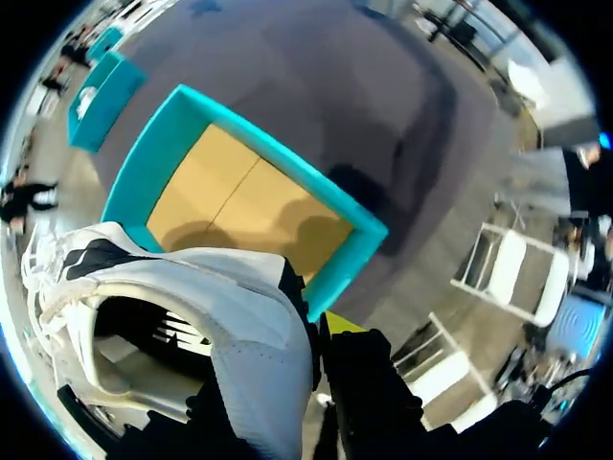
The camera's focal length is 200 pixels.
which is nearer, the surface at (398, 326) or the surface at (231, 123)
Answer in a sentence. Between the surface at (398, 326) and the surface at (231, 123), the one closer to the camera is the surface at (231, 123).
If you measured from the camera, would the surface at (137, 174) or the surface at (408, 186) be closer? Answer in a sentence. Looking at the surface at (137, 174) and the surface at (408, 186), the camera sits closer to the surface at (137, 174).
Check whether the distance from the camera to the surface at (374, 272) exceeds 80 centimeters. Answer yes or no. no
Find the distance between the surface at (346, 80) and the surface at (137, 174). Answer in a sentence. Measured point to point, the surface at (346, 80) and the surface at (137, 174) are 44.8 centimeters apart.
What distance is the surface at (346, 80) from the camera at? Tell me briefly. The depth at the surface at (346, 80) is 33.3 centimeters.
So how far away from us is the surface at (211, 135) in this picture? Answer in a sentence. The distance between the lens and the surface at (211, 135) is 34.3 centimeters.
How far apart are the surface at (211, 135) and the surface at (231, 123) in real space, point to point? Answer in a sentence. The direct distance between the surface at (211, 135) and the surface at (231, 123) works out to 14.9 centimeters.
